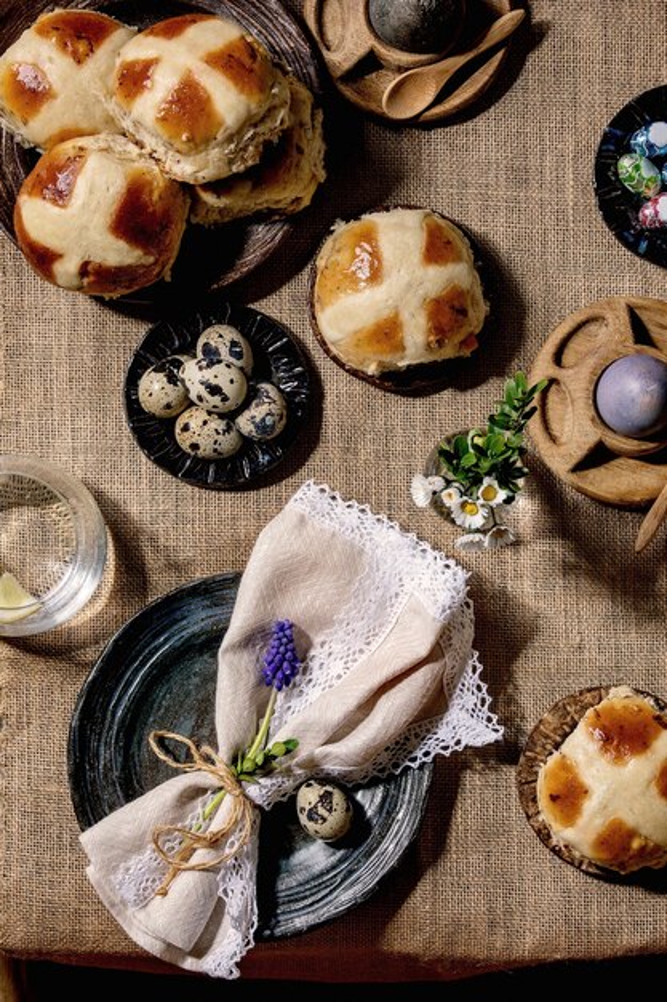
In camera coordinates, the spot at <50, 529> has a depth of 100.3 centimetres.
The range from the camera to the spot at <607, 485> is 100.5 centimetres.
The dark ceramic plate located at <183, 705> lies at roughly 99.4 centimetres from the camera.
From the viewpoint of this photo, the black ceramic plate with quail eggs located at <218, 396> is 96.1 centimetres away.
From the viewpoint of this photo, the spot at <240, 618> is 97.1 centimetres away.
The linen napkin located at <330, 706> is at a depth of 97.1 centimetres.
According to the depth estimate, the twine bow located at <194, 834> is 95.1 centimetres from the camera.
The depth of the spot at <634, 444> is 98.3 centimetres.
